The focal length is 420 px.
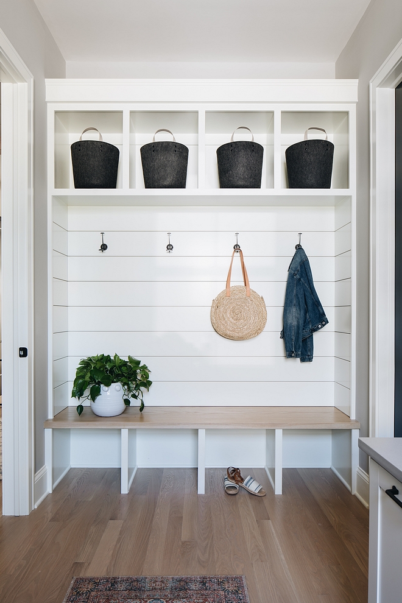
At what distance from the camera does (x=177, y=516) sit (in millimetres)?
2223

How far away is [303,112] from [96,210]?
1444mm

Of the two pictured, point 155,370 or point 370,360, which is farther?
point 155,370

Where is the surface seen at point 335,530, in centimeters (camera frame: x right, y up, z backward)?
(66, -111, -207)

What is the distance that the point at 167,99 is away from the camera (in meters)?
2.50

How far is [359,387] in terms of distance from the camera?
247cm

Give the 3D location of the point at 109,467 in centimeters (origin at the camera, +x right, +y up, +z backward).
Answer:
(-62, -112, -287)

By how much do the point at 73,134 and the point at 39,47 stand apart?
1.83 feet

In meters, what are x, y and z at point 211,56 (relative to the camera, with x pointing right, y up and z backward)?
(0.07, 1.61, -2.80)

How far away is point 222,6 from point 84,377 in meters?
2.21

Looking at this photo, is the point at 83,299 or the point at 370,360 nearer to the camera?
the point at 370,360

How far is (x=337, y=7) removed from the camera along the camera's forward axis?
233 centimetres

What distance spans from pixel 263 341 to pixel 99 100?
5.92ft

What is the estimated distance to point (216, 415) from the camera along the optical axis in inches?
102

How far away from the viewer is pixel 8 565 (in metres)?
1.79

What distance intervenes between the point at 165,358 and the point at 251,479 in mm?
918

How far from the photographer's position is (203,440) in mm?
2500

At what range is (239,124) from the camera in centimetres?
270

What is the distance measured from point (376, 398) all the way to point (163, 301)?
4.65 feet

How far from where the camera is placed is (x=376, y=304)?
2.20m
